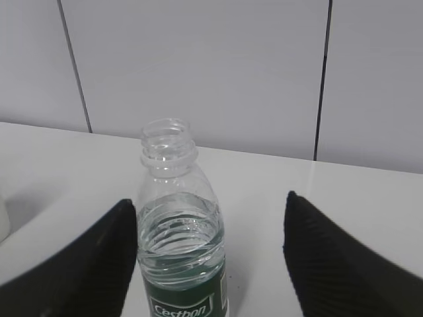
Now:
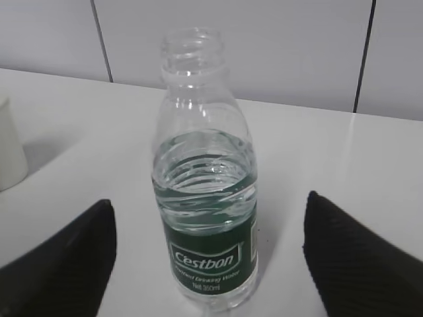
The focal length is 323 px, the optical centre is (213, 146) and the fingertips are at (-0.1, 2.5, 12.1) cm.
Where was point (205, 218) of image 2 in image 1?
[182, 272]
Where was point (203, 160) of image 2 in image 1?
[179, 220]
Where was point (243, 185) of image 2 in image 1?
[214, 242]
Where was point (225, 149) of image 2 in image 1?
[197, 210]
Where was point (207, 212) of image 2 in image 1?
[183, 267]
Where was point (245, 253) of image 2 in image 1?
[216, 303]
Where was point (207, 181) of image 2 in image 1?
[183, 238]
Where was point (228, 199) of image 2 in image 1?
[201, 254]
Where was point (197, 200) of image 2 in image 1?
[174, 257]
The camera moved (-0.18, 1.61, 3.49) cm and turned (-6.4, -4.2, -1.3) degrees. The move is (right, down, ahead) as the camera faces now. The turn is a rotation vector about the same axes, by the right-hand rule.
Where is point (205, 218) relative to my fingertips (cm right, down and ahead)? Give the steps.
Same point in image 1: (182, 272)
Lens distortion: small, but the point shifts too little to triangulate reliably
Depth ≈ 17.2 cm
Right of the camera = (x - centre x) · depth / focal length = (205 - 213) · 17.2 / 323 = -0.4 cm
Down from the camera = (y - centre y) · depth / focal length = (218 - 146) · 17.2 / 323 = 3.8 cm
From the fingertips = (right, down, depth) - fingertips = (-0.4, 3.8, 17.2) - (-0.1, 2.5, 12.1) = (-0.3, 1.3, 5.1) cm
Between the fingers? no
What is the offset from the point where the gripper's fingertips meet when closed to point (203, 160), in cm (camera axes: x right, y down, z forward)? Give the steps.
Same point in image 1: (179, 220)
Lens distortion: small
With the camera's turn undone = (179, 220) rotated by (6.4, 4.2, 1.3) degrees = (202, 182)
Shift in y = 182 - 160 = 22 px
Pixels from centre = 182 - 146 = 36 px
Depth = (focal length · move down - pixels from centre · move ahead) / shift = (323 · 1.61 - 36 · 3.49) / 22 = (520.03 - 125.64) / 22 = 394.39 / 22 = 17.9 cm
Right of the camera = (x - centre x) · depth / focal length = (203 - 213) · 17.9 / 323 = -0.6 cm
Down from the camera = (y - centre y) · depth / focal length = (160 - 146) · 17.9 / 323 = 0.8 cm
From the fingertips = (right, down, depth) - fingertips = (-0.6, 0.8, 17.9) - (-0.1, 2.5, 12.1) = (-0.5, -1.7, 5.8) cm
Between the fingers? no
